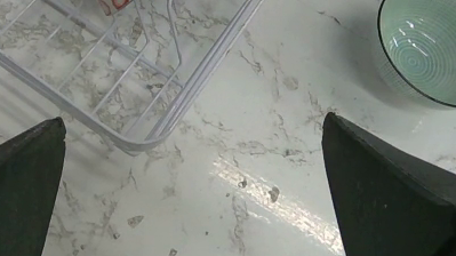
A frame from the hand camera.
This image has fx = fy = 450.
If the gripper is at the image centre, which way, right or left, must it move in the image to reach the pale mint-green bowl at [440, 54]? Right
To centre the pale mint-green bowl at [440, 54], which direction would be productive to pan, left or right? Right
